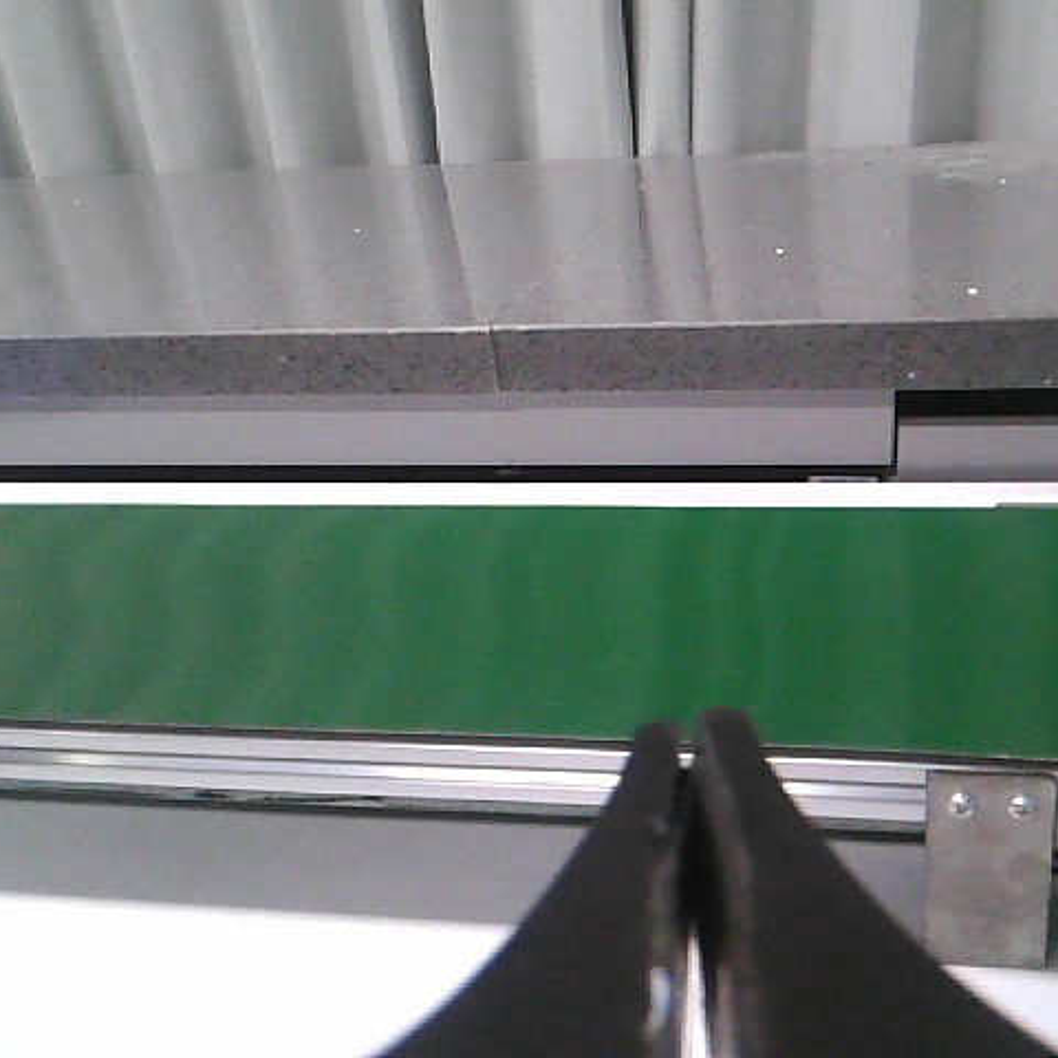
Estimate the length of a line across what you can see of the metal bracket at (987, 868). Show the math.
True span ≈ 3.3 cm
Endpoints: (927, 866), (1050, 871)
Apparent span = √((1050 − 927)² + (871 − 866)²) = 123 px
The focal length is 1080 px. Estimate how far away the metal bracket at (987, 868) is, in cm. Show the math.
Depth = focal length × true span / apparent span = 1080 × 3.3 / 123 = 29.0 cm
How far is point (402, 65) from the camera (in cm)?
118.6
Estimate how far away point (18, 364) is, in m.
0.645
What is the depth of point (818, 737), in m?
0.303
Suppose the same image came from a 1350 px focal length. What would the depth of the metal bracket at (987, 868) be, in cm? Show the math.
Depth = focal length × true span / apparent span = 1350 × 3.3 / 123 = 36.2 cm
